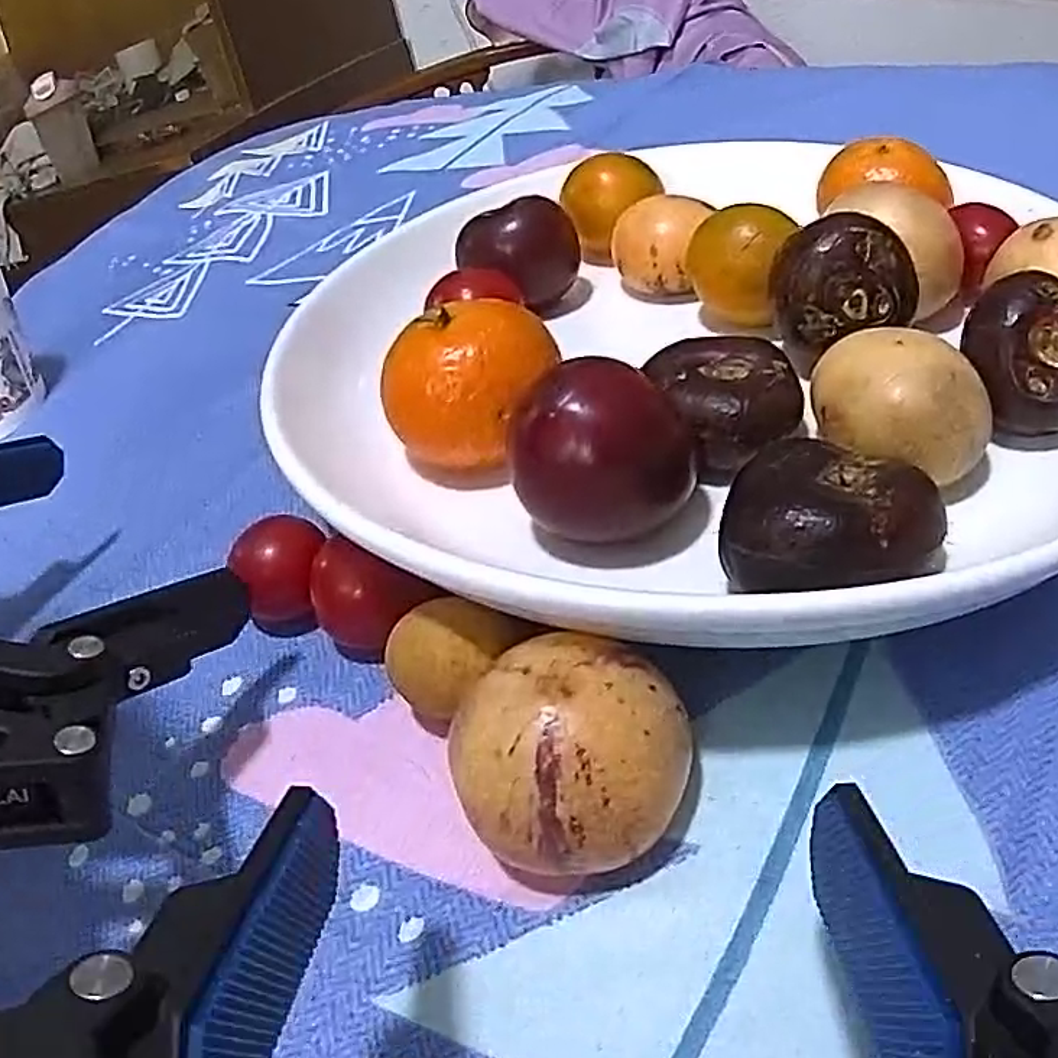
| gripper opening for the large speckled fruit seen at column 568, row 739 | 4 cm |
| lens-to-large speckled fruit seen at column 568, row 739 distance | 14 cm |
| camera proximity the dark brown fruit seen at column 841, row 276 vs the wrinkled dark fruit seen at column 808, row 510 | The wrinkled dark fruit |
